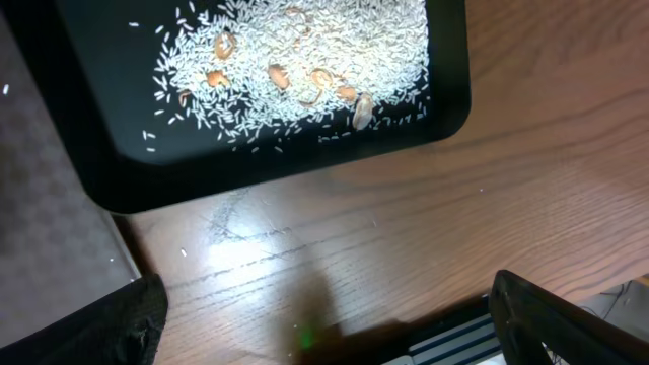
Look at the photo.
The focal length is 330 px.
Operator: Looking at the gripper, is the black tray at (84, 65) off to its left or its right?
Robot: Left, judging by the image.
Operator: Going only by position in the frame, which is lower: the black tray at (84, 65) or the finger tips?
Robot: The finger tips are lower in the frame.
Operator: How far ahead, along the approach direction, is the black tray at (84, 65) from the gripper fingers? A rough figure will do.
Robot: Close to 0.16 metres.
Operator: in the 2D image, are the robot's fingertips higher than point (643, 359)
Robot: Yes.
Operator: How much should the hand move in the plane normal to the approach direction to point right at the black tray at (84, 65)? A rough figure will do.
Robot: You'd move 0.16 metres left and 0.05 metres up.
